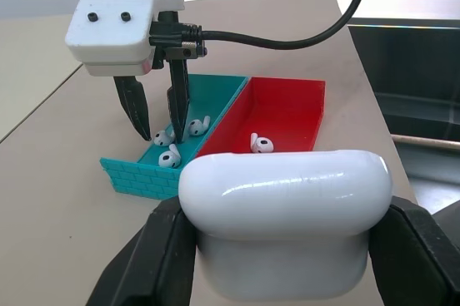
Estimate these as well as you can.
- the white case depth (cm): 7.5
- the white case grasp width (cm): 4.3
